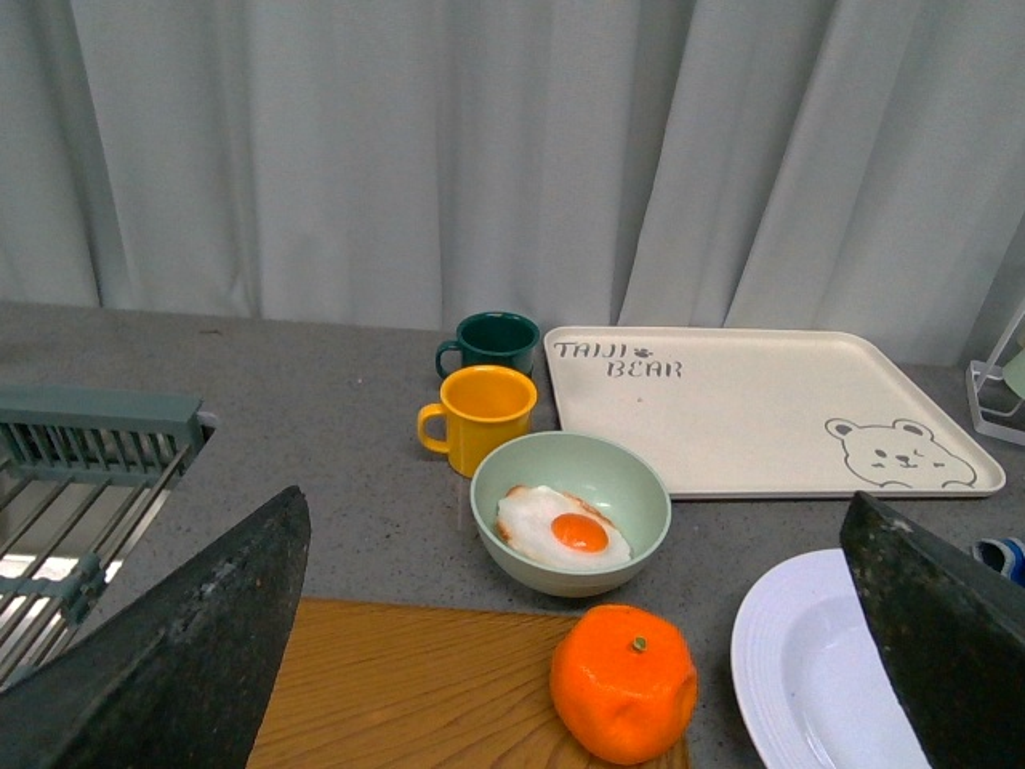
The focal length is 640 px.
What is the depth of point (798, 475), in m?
0.547
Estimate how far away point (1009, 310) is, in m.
0.695
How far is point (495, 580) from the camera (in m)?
0.438
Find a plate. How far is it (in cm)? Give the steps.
Pixel: (734, 412)
Endpoints: (559, 413), (945, 413)
Span in pixels = 945 − 559 = 386 px
True span ≈ 38.5 cm
Distance = focal length × true span / span in pixels = 640 × 38.5 / 386 = 63.8 cm
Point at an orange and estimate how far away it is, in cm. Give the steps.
Pixel: (625, 673)
Endpoints: (572, 734), (677, 630)
Span in pixels = √((677 − 572)² + (734 − 630)²) = 148 px
True span ≈ 7.4 cm
Distance = focal length × true span / span in pixels = 640 × 7.4 / 148 = 32.0 cm
